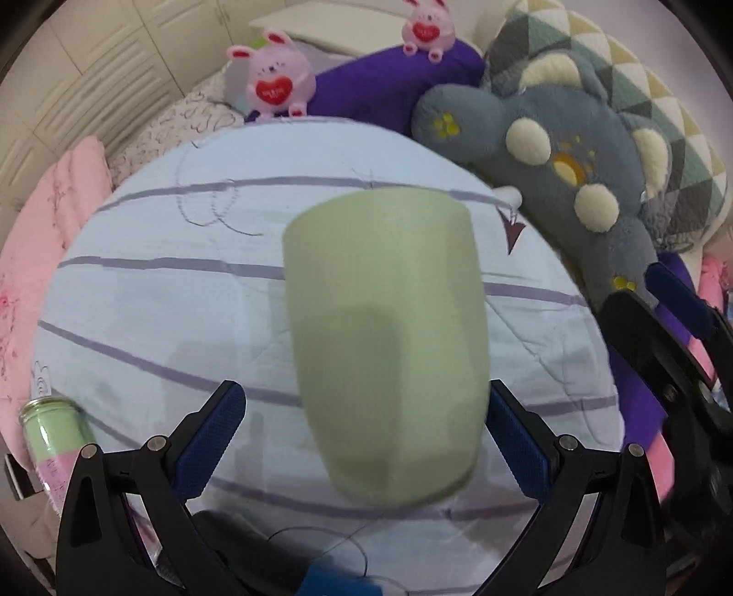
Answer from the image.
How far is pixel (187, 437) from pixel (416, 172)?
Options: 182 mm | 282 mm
182 mm
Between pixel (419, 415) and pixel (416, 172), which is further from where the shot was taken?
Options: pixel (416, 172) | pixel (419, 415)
pixel (416, 172)
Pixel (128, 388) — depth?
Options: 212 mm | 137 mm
137 mm
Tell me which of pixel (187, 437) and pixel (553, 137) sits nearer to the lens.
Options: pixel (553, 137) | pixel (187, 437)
pixel (187, 437)
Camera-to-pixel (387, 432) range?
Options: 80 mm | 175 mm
80 mm
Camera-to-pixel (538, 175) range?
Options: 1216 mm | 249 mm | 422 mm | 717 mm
422 mm
